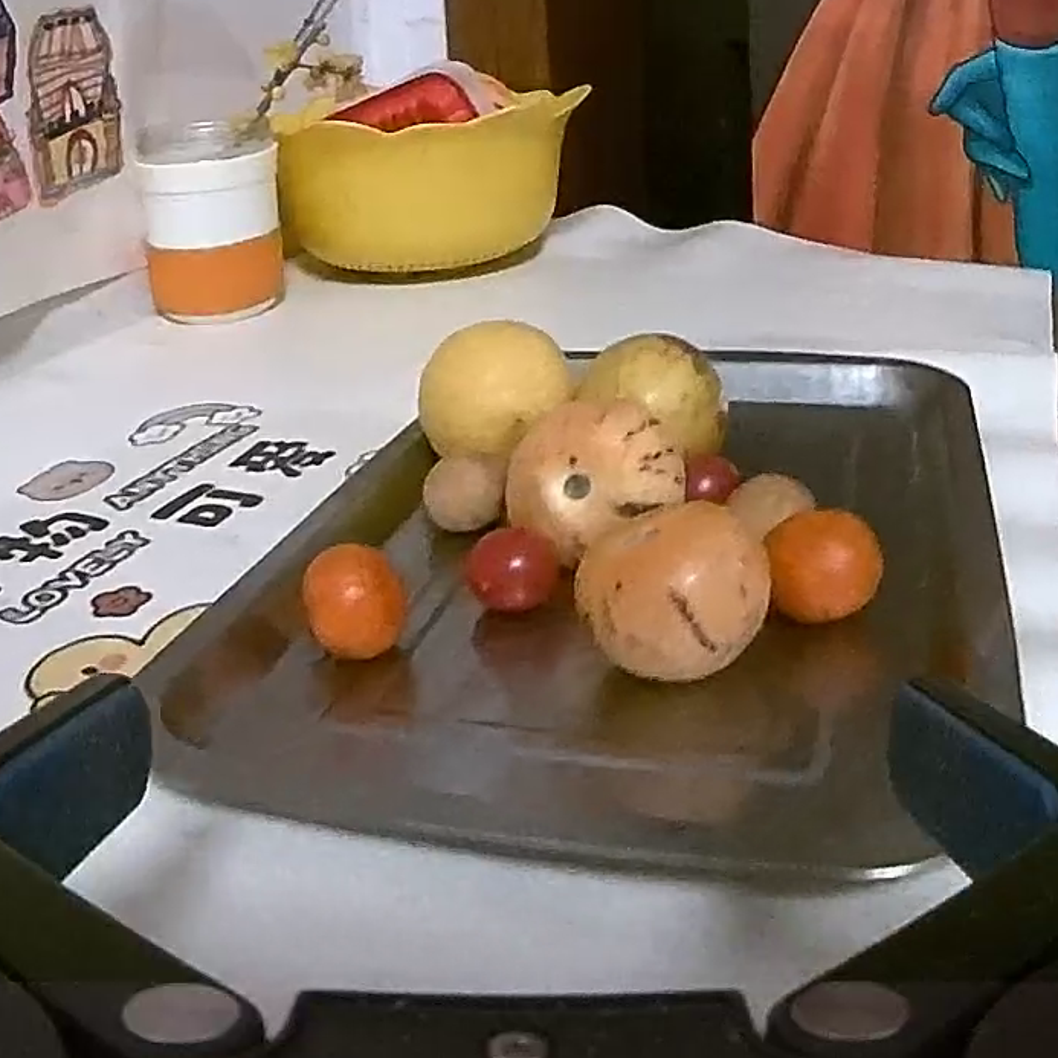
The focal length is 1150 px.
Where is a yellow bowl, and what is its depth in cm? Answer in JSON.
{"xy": [432, 194], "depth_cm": 63.4}
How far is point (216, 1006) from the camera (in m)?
0.055
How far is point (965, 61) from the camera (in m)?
0.866
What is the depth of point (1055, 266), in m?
0.895
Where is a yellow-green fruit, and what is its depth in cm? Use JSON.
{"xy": [492, 380], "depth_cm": 37.6}
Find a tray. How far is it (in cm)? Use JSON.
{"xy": [492, 732], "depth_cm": 25.9}
